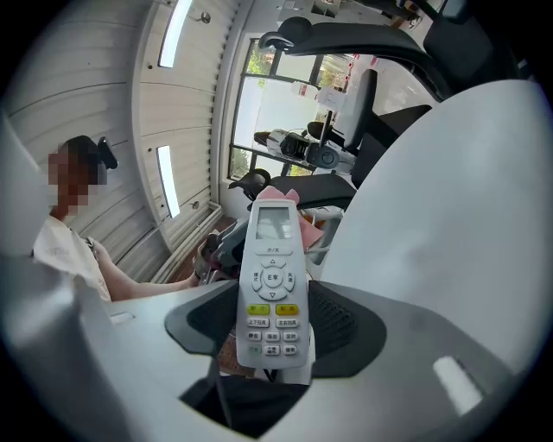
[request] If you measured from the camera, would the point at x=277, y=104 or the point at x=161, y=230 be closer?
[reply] The point at x=161, y=230.
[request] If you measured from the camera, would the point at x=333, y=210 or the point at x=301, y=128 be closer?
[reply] The point at x=333, y=210.
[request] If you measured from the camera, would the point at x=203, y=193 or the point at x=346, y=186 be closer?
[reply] The point at x=346, y=186.
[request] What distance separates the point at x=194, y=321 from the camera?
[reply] 0.04 metres.
